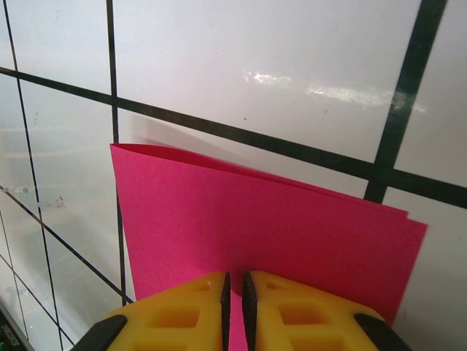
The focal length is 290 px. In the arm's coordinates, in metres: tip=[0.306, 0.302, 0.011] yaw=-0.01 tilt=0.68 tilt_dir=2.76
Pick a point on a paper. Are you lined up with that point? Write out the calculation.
Paper: at (255, 220)
Where the gripper would land if lowered vertically: (240, 284)
Error right in the image ~ 0.006 m
Error up in the image ~ 0.024 m
Image right, in the arm's axes = (cos(yaw), sin(yaw)) = (cos(-0.01), sin(-0.01)) = (1.000, -0.010)
Image up, in the arm's axes = (-sin(yaw), cos(yaw)) = (0.010, 1.000)
Move = error right * image right + error up * image up = 0.006 * (1.000, -0.010) + 0.024 * (0.010, 1.000) = (0.006, 0.024) m
Target = tip + move = (0.306, 0.302) + (0.006, 0.024) = (0.312, 0.326) m
Distance to move = sqrt(0.006**2 + 0.024**2) = 0.025 m
Lined up (within 0.02 m)? 0.025 >= 0.02, so no
